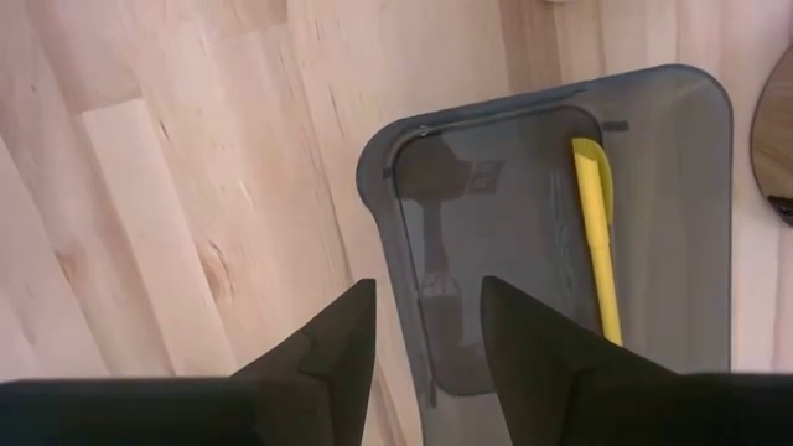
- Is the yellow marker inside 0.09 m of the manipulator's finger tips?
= nope
